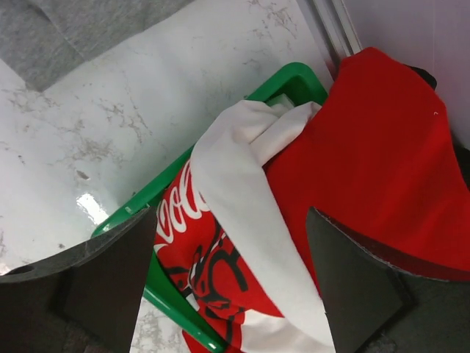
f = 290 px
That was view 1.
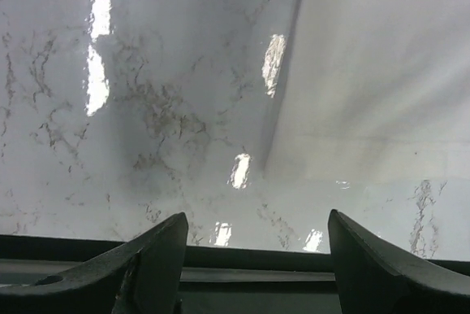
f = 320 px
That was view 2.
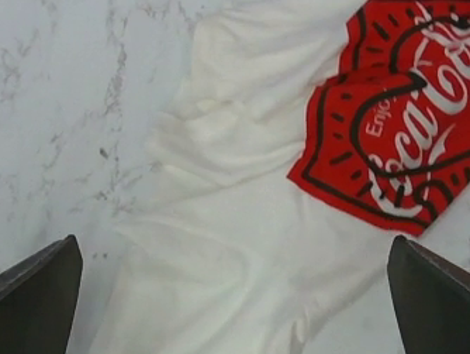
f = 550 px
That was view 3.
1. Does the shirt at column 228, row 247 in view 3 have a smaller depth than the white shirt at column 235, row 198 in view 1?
Nope
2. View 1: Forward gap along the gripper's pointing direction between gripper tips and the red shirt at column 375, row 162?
Approximately 4.2 centimeters
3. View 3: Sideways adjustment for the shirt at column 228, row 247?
Left 0.7 centimeters
